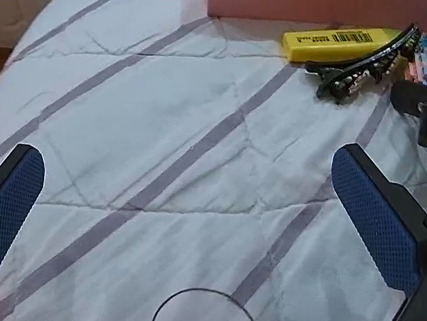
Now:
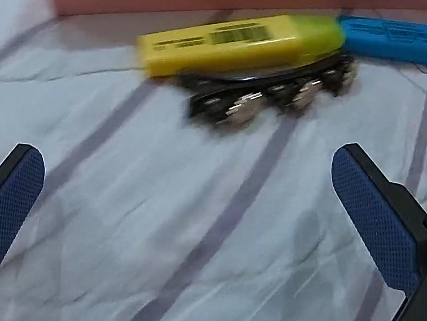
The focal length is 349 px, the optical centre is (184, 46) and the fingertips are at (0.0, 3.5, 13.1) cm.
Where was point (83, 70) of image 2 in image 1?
[240, 53]
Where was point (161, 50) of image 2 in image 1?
[300, 43]
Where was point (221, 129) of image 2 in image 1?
[342, 101]
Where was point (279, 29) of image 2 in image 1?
[377, 37]
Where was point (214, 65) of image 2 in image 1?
[335, 57]
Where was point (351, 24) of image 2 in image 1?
[424, 39]
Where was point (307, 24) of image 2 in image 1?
[395, 36]
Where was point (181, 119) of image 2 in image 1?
[315, 91]
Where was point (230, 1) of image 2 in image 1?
[340, 17]
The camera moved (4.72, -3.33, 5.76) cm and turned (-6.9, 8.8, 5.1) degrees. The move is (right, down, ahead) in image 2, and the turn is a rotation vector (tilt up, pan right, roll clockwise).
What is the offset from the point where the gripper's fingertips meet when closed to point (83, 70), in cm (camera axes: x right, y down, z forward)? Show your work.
Match in image 1: (240, 53)
Lens distortion: small
With the camera's turn undone = (240, 53) rotated by (6.9, -8.8, -5.1) degrees = (185, 8)
Shift in x = 185 - 83 = 102 px
Pixels from centre = 185 - 184 = 1 px
Depth = (focal length * move right - pixels from centre * move ahead) / shift = (349 * 4.72 - 1 * 5.76) / 102 = (1647.28 - 5.76) / 102 = 1641.52 / 102 = 16.1 cm
Right of the camera: about -4.8 cm
Down from the camera: about 1.2 cm
From the fingertips = (right, down, depth) - fingertips = (-4.8, 1.2, 16.1) - (0.0, 3.5, 13.1) = (-4.8, -2.3, 3.0) cm
Between the fingers? no
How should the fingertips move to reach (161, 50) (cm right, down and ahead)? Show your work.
Match in image 1: (300, 43)
Lens distortion: too large to triangulate
Depth by eye: about 15.2 cm
Right of the camera = (x - centre x) * depth / focal length = (161 - 184) * 15.2 / 349 = -1.0 cm
Down from the camera = (y - centre y) * depth / focal length = (50 - 46) * 15.2 / 349 = 0.2 cm
From the fingertips = (right, down, depth) - fingertips = (-1.0, 0.2, 15.2) - (0.0, 3.5, 13.1) = (-1.0, -3.3, 2.1) cm
Between the fingers? no
